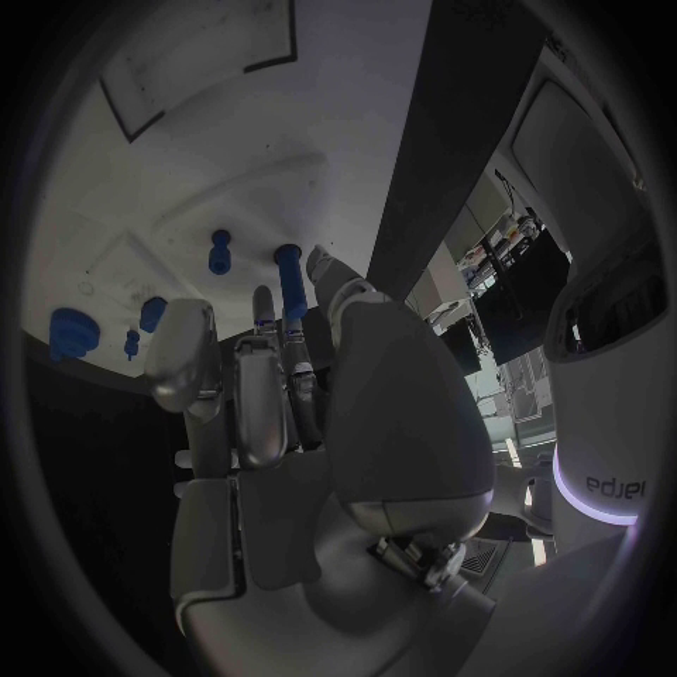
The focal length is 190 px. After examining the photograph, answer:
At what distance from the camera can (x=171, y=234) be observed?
0.083 metres

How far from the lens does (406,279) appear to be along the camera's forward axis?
0.902 ft

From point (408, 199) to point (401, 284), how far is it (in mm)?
151

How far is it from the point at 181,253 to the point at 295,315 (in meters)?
0.088

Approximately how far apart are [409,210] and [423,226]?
0.119ft

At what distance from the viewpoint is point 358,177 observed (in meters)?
0.108

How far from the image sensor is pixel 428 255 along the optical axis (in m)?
0.233

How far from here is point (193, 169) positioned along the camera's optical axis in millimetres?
66

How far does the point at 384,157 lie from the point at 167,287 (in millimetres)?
174

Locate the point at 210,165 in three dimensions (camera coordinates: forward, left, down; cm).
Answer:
(6.9, 6.2, -7.0)

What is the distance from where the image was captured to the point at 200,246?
10.0 centimetres

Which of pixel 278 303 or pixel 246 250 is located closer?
pixel 246 250

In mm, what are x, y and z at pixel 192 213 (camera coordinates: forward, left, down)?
(80, 80, -56)

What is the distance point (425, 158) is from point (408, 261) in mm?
130

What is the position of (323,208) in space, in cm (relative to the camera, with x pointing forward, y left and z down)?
(11.8, 0.7, -7.1)

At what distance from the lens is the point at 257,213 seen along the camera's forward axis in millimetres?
100

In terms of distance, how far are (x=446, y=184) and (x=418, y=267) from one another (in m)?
0.125

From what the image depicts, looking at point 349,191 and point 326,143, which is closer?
point 326,143

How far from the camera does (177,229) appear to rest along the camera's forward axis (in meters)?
0.082

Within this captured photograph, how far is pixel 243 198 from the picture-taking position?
3.47 inches

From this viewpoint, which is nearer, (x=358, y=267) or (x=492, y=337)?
(x=358, y=267)

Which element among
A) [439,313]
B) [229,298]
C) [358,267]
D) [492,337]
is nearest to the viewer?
[229,298]

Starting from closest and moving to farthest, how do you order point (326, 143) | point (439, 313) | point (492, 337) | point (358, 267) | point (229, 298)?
point (326, 143)
point (229, 298)
point (358, 267)
point (492, 337)
point (439, 313)
